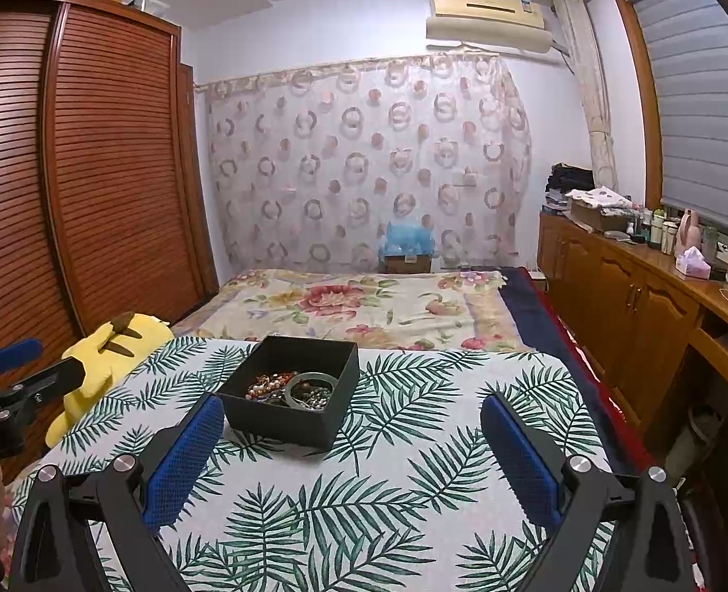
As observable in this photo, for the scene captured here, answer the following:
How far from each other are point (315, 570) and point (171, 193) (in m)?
1.442

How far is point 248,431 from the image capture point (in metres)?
0.320

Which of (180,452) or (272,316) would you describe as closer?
(180,452)

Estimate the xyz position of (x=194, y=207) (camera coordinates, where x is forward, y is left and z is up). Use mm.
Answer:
(1376, 833, 447)

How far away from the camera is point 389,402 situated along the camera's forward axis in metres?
0.362

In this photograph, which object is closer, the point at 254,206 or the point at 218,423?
the point at 218,423

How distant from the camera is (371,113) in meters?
1.895

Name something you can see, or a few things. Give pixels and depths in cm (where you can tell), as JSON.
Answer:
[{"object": "green bangle", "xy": [311, 391]}, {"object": "leaf-print tablecloth", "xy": [354, 502], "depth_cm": 24.0}, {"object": "black open box", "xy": [287, 422], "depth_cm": 29.2}, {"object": "yellow plush toy", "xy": [107, 362], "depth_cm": 56.9}]

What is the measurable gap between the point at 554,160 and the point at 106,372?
8.562 feet

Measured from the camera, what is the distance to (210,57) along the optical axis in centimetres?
175.8

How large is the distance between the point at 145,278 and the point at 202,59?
2.015 m

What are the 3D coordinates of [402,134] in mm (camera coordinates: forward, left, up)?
(1932, -262, 1086)

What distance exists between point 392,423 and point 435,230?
197.5cm

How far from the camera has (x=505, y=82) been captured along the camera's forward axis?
5.459ft

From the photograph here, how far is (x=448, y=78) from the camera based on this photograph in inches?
67.91

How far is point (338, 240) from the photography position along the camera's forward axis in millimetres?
2257

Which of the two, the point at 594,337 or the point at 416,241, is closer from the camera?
the point at 594,337

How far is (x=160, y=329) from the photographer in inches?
29.72
